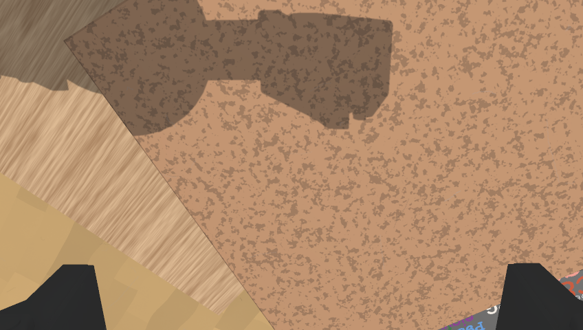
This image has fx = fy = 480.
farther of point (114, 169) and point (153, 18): Point (114, 169)
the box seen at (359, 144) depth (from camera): 19.1 cm
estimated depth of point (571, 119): 18.5 cm
